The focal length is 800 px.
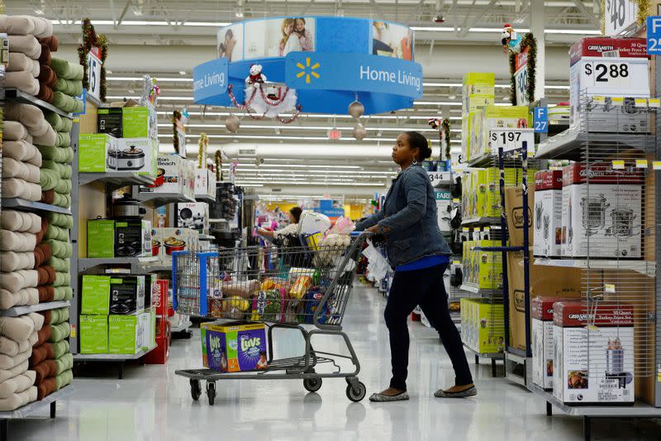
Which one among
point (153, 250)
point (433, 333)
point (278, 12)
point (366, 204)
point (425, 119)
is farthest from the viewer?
point (366, 204)

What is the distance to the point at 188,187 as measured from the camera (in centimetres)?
834

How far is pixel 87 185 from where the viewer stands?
19.5 ft

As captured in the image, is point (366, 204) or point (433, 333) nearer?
point (433, 333)

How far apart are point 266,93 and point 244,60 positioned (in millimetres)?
725

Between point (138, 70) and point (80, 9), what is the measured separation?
5.81 ft

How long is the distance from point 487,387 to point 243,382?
5.51 feet

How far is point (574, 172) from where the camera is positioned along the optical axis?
372 centimetres

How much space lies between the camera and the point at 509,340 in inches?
220

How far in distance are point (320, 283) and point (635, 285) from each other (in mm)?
1787

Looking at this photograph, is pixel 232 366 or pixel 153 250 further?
pixel 153 250

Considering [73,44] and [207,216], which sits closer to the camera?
[207,216]

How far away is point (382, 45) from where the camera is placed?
6.84 m

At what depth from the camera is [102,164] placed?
18.3ft

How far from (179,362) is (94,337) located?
1.04m

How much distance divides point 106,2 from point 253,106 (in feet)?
24.4

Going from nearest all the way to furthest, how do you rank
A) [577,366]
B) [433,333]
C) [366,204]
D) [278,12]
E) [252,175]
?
[577,366] → [433,333] → [278,12] → [252,175] → [366,204]

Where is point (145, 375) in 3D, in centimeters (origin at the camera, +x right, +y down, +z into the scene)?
(-135, 113, 581)

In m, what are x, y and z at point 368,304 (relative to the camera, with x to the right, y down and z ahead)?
(0.66, 1.48, 14.00)

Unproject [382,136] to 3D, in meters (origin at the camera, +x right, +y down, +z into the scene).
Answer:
(1.64, -2.65, 25.34)

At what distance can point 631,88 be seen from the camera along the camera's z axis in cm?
366

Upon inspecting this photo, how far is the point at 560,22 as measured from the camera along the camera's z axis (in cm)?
1488

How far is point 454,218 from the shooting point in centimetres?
806
